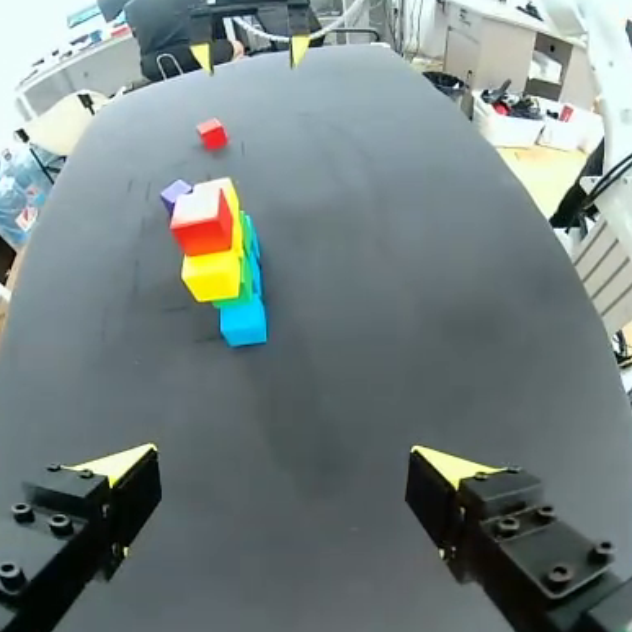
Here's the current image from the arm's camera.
Operator: Cropping in from just one edge, from which edge, top or bottom, would the red cube seen at <203, 219> survive longer than the small matte blue cube seen at <242, 322>?
Robot: Bottom.
Operator: After mirroring the image left-to-right, which would appear higher, the small matte blue cube seen at <242, 322> or the red cube seen at <203, 219>?
Robot: The red cube.
